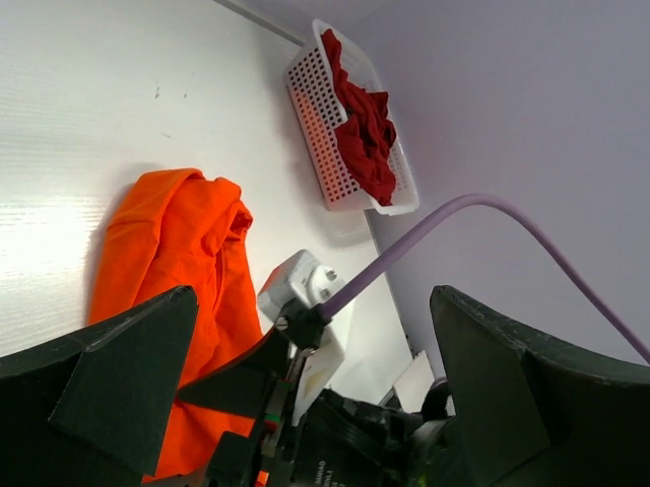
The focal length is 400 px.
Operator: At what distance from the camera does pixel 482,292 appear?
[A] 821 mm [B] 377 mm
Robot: [A]
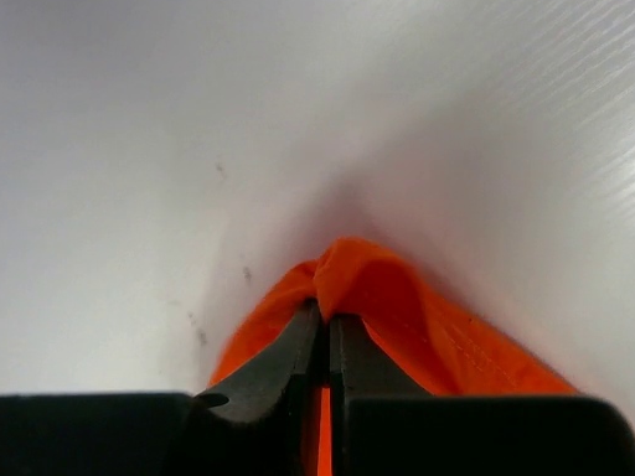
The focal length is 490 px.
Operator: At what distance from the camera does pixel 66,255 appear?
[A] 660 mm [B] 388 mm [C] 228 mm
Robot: [C]
